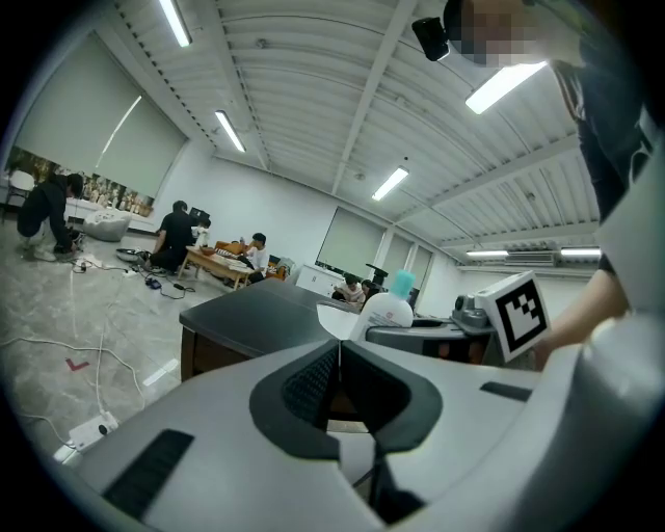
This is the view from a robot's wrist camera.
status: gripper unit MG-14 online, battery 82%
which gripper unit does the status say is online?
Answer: MG-14
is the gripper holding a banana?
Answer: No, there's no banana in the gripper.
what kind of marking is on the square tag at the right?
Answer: black and white blocky fiducial pattern
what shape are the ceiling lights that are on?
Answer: long, narrow rectangles
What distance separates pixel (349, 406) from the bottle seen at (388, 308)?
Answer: 0.14 metres
